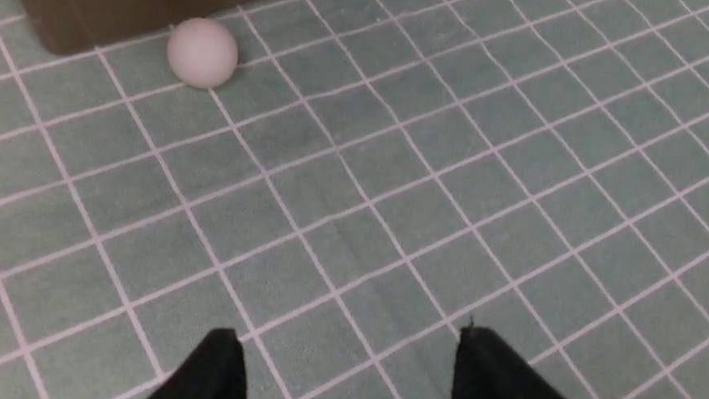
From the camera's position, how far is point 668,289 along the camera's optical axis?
0.429 metres

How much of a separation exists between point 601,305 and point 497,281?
0.201 ft

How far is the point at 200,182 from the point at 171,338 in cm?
9.0

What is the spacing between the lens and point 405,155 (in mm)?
437

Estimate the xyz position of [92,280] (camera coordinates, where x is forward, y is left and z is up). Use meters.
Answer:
(0.350, 0.126, -0.039)

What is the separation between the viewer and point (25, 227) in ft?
1.171

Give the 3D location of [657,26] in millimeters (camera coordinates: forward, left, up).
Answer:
(560, -228, 131)

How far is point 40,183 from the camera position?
372 mm

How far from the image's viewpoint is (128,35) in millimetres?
429

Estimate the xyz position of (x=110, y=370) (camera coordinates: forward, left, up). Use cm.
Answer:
(33.0, 11.1, -7.7)

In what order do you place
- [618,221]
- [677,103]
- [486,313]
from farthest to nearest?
[677,103] > [618,221] > [486,313]

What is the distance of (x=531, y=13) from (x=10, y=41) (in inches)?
13.71

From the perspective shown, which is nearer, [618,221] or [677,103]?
[618,221]

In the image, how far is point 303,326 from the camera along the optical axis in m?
0.363

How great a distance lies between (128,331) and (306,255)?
9.7cm

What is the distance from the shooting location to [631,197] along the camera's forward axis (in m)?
0.461

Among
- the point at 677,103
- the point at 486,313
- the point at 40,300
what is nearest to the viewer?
the point at 40,300

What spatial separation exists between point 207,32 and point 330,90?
86 millimetres

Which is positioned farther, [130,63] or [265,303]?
[130,63]

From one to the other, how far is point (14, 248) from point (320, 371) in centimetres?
15.9

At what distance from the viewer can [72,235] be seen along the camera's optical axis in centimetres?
36.0

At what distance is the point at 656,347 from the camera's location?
0.405 metres

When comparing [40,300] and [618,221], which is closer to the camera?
[40,300]
